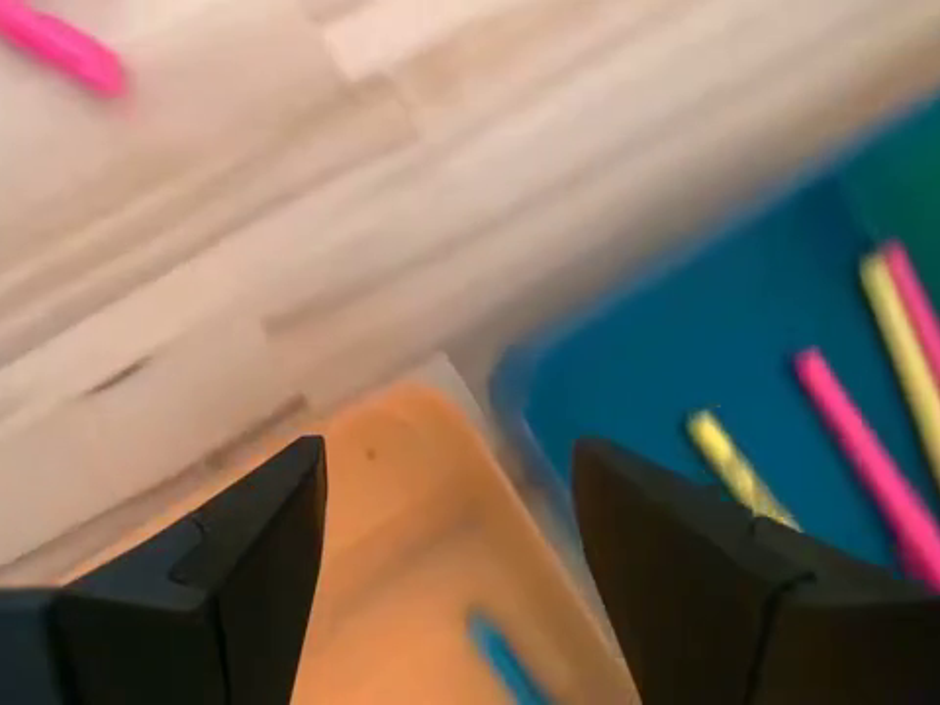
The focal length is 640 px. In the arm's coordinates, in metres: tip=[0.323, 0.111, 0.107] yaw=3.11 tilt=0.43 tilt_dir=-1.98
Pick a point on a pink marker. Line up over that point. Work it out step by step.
Pink marker: at (40, 46)
Where the gripper would land: (372, 426)
Error right in the picture ≈ -0.109 m
Error up in the picture ≈ 0.123 m
Picture right, in the arm's axes = (cos(yaw), sin(yaw)) = (cos(3.11), sin(3.11)) = (-1.000, 0.032)
Picture up, in the arm's axes = (-sin(yaw), cos(yaw)) = (-0.032, -1.000)
Move = error right × picture right + error up × picture up = -0.109 × (-1.000, 0.032) + 0.123 × (-0.032, -1.000) = (0.105, -0.126) m
New position = tip + move = (0.323, 0.111) + (0.105, -0.126) = (0.428, -0.015) m
Distance to move = √(0.105² + (-0.126)²) = 0.164 m
Lined up already (within 0.02 m)? 0.164 ≥ 0.02, so no
